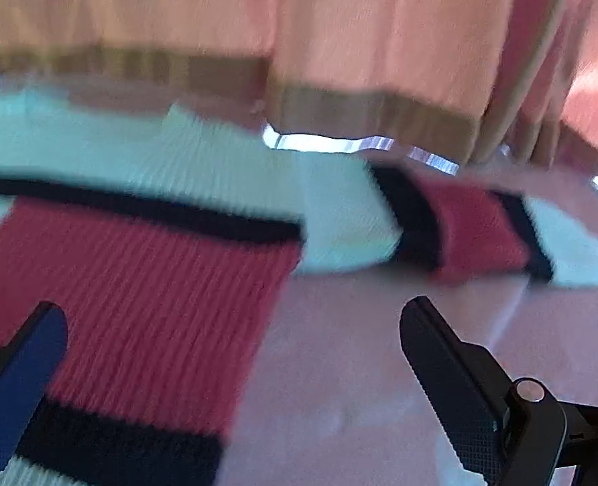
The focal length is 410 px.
distance from camera to point (381, 396):
26.2 cm
point (343, 359) camera depth:
27.8 cm
point (466, 41) camera distance:
39.3 cm
camera-to-point (37, 271) distance:
26.2 cm
distance point (343, 359) to point (565, 90):
47.7 cm
